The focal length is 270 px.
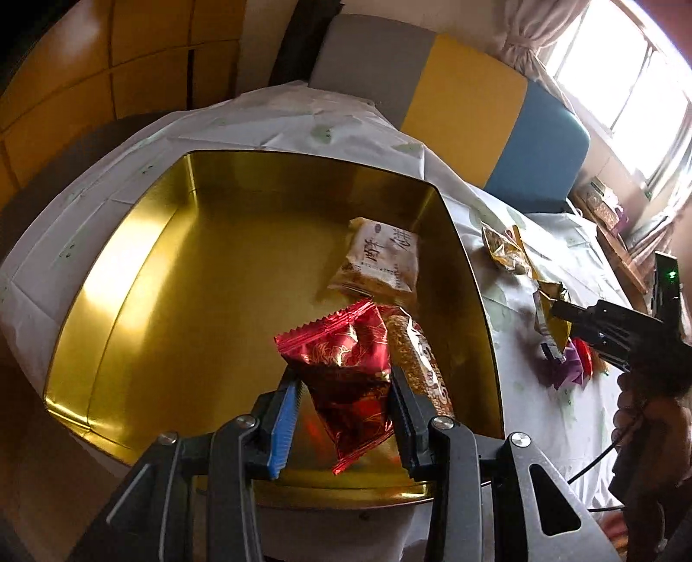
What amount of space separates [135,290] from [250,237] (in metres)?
0.12

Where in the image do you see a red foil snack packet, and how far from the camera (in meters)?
(346, 372), 0.095 meters

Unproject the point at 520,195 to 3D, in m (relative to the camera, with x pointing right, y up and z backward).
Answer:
(0.690, 0.415, -0.810)

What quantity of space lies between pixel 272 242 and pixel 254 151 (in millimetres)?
104

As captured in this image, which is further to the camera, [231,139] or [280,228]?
[231,139]

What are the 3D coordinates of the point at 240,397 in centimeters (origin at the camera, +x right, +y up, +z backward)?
(-6.6, -6.1, -15.3)

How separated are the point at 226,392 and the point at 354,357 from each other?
0.341 ft

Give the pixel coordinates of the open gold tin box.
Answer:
(143, 285)

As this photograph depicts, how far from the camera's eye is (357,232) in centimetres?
22.8

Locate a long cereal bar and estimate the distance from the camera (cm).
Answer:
(422,368), 15.9 cm

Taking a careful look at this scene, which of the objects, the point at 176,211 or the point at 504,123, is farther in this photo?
the point at 504,123

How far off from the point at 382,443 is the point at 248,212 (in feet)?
0.77

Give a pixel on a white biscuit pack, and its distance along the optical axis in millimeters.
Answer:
[381,264], 215 millimeters

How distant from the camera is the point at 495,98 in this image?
60.8cm

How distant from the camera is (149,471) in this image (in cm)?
4.7

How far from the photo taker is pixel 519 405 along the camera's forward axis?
7.50 inches

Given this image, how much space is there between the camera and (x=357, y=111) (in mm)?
520

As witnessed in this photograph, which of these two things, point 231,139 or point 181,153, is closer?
point 181,153

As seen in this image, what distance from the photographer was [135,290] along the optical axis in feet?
0.56

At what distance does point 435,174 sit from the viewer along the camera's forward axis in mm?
372

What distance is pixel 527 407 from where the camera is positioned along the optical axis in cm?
19.1
